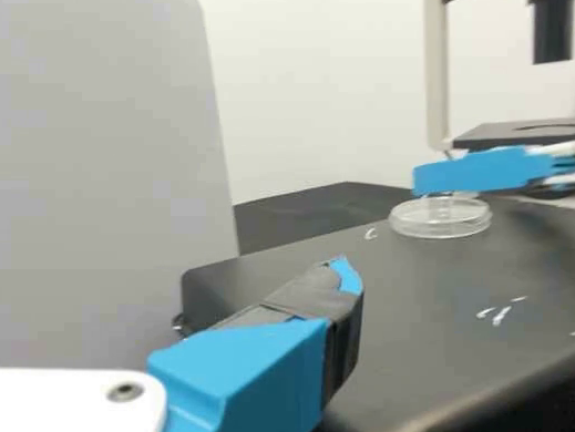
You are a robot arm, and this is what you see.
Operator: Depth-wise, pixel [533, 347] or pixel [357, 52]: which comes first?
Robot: pixel [533, 347]
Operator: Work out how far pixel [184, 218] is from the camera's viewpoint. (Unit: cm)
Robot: approximately 41.8 centimeters
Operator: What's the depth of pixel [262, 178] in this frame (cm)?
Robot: approximately 141.6 centimeters
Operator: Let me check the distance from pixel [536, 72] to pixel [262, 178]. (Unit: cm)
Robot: approximately 71.6 centimeters
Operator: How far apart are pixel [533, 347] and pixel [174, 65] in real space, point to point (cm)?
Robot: approximately 32.0 centimeters
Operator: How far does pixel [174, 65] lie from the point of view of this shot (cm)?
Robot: approximately 40.0 centimeters
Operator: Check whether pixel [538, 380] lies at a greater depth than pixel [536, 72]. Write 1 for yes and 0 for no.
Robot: 0
